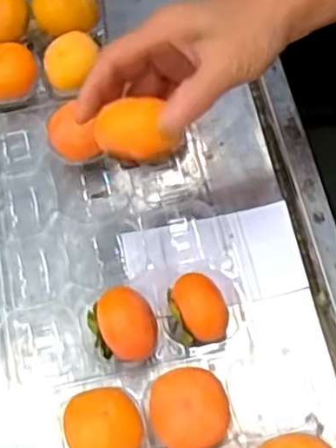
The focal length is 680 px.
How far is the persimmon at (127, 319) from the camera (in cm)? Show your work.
Opposite edges: (122, 285), (122, 361)
True span ≈ 5.1 cm
Span in pixels = 361 - 285 = 76 px
Depth = focal length × true span / span in pixels = 680 × 5.1 / 76 = 45.6 cm
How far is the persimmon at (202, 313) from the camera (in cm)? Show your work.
Opposite edges: (196, 272), (196, 345)
True span ≈ 4.9 cm
Span in pixels = 345 - 272 = 73 px
Depth = focal length × true span / span in pixels = 680 × 4.9 / 73 = 45.6 cm
